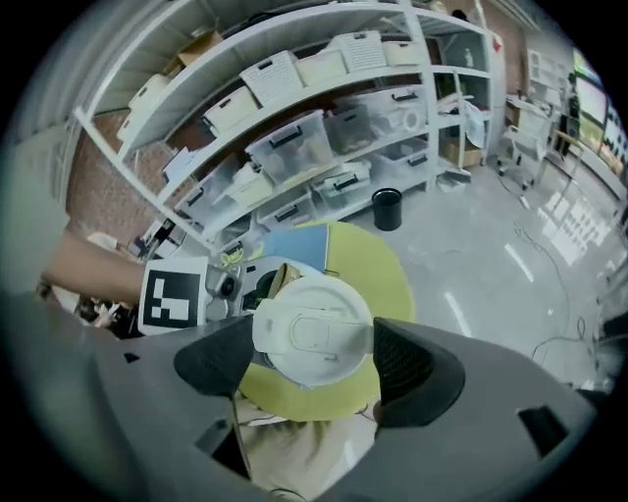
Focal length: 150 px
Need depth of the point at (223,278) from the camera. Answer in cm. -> Close to 12.4 cm.
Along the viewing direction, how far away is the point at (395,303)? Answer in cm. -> It's roughly 25.1 cm from the lens.
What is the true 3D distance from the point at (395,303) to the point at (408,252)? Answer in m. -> About 0.886 m, straight-line.
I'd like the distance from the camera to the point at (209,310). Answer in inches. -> Somewhere near 4.7 in.
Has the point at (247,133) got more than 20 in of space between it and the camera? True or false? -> true
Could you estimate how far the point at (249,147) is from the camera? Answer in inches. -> Somewhere near 24.4 in.
